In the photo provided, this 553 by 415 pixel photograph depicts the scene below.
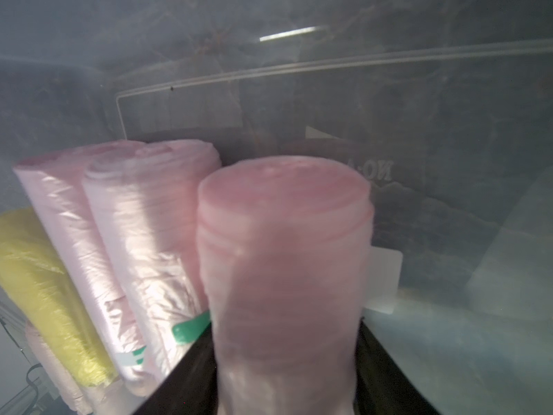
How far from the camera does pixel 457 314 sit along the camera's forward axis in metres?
0.090

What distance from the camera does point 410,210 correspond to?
8.2cm

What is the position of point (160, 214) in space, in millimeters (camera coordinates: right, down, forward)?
(-37, 2, 75)

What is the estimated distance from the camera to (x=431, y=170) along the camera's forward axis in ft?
0.244

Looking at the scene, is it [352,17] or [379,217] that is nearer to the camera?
[352,17]

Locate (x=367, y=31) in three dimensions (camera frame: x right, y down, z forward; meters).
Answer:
(0.027, -0.049, 0.067)

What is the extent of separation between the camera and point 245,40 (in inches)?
3.25

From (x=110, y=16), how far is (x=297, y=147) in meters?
0.099

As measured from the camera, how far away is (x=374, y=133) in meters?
0.077

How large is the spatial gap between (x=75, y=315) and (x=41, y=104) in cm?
13.6

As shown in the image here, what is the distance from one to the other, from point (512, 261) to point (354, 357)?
6.0 cm

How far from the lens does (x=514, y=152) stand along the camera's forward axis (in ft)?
0.211

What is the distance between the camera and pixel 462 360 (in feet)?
0.319

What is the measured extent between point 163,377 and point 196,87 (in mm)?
119

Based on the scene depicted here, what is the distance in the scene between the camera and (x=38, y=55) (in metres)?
0.131

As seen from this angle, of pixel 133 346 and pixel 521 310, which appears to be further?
pixel 133 346

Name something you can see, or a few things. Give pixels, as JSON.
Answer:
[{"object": "pink roll", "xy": [284, 222]}]

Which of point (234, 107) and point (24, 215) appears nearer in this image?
point (234, 107)
